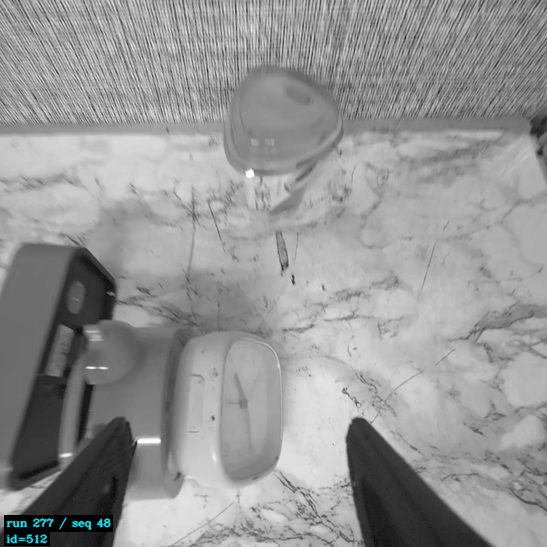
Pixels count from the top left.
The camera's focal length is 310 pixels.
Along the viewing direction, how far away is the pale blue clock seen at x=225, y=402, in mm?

About 198 mm.

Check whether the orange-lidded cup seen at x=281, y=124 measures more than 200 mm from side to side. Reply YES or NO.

NO.

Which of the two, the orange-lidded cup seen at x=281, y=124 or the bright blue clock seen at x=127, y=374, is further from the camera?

The orange-lidded cup.

